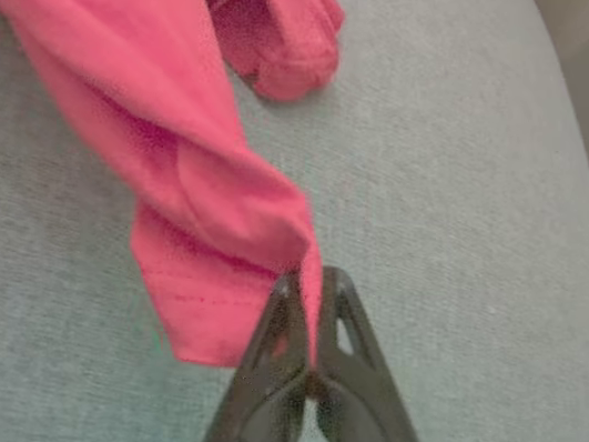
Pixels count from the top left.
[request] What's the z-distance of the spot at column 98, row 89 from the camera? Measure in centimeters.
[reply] about 14.5cm
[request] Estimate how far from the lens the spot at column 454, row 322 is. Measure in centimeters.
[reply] about 22.9cm
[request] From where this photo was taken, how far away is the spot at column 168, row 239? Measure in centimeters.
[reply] about 13.6cm
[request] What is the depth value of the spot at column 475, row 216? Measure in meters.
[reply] about 0.263m
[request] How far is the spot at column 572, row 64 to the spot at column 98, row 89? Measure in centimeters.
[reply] about 48.8cm
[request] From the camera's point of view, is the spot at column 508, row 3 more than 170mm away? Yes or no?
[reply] yes
